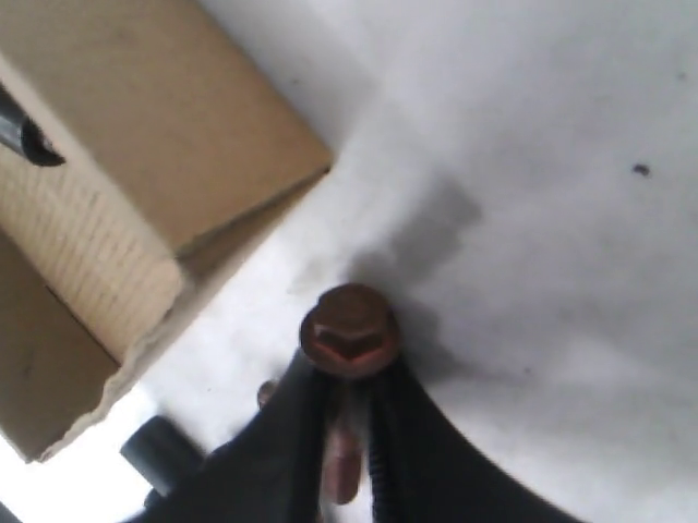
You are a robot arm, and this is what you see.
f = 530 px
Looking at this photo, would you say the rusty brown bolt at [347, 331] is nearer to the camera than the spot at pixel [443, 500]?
no

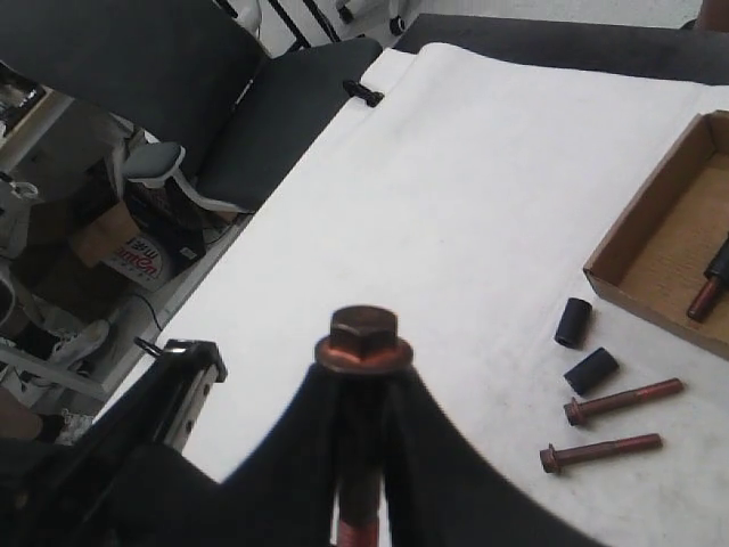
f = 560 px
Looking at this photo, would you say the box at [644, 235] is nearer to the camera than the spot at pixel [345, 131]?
yes

